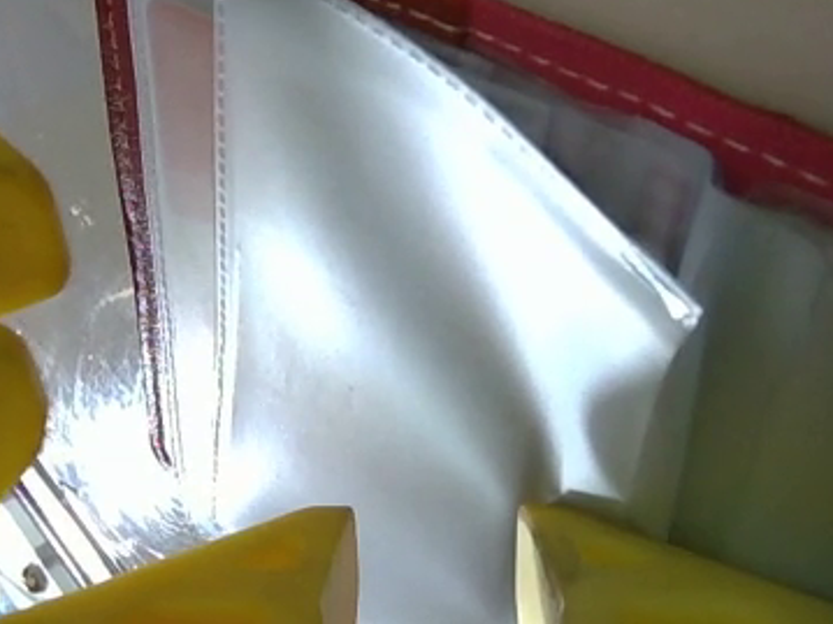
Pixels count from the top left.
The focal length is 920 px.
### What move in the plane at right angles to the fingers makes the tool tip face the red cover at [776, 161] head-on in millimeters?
right: 22 mm and up: 48 mm

